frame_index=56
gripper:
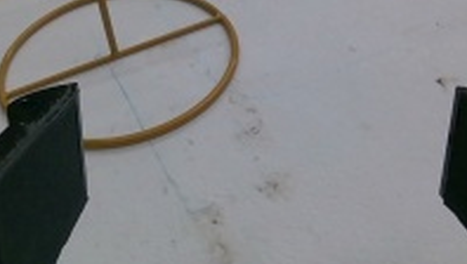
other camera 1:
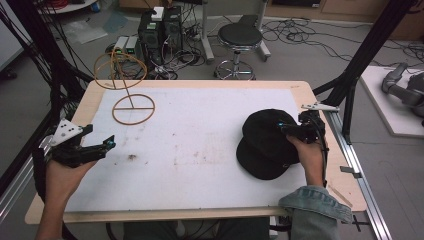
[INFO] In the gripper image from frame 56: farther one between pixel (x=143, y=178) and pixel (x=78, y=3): pixel (x=78, y=3)
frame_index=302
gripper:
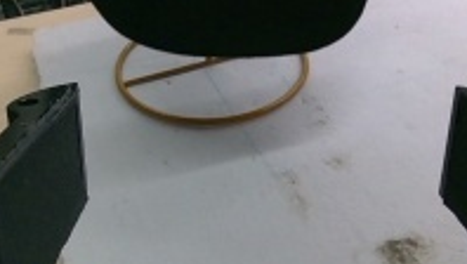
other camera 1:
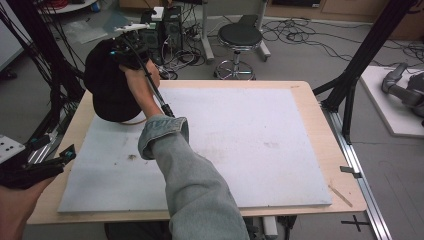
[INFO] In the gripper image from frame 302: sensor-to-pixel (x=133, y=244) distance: 30.0 centimeters
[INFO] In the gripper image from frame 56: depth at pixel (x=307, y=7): 36.7 centimeters
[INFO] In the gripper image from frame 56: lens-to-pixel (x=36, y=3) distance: 39.4 centimeters
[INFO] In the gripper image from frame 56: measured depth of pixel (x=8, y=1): 39.8 centimeters
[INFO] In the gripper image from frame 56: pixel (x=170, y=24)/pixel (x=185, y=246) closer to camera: pixel (x=185, y=246)
